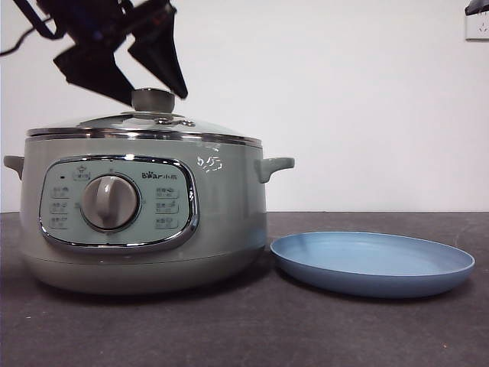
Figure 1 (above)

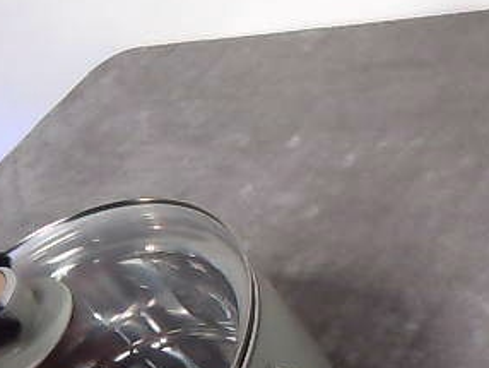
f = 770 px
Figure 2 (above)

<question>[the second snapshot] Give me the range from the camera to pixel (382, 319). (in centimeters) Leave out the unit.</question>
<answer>52.1</answer>
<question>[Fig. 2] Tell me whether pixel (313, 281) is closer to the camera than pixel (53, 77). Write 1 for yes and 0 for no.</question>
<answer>1</answer>
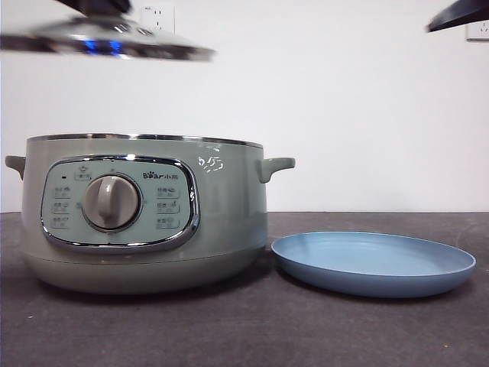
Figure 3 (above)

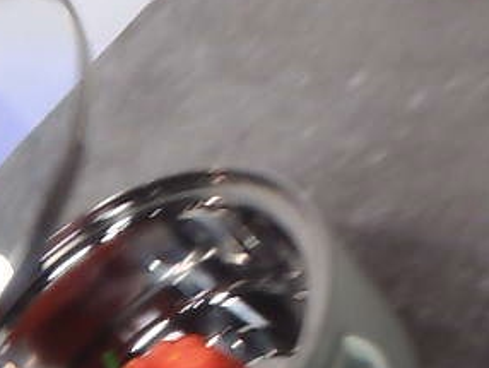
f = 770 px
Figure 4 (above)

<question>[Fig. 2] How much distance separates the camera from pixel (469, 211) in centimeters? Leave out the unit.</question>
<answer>56.0</answer>
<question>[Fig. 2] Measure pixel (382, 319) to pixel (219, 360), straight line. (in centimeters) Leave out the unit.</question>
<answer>11.4</answer>
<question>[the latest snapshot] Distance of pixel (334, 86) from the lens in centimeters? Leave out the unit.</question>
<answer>71.4</answer>
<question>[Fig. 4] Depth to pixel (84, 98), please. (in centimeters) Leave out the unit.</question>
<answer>96.6</answer>
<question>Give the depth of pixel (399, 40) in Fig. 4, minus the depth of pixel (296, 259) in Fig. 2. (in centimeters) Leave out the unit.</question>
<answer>10.2</answer>
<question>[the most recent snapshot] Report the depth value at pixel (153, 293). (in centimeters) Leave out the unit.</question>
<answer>49.6</answer>
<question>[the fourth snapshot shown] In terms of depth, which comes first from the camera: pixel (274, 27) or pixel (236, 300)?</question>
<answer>pixel (236, 300)</answer>
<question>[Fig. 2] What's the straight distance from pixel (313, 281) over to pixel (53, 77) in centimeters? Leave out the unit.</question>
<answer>78.9</answer>
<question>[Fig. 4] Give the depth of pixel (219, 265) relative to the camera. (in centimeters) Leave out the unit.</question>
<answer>48.6</answer>
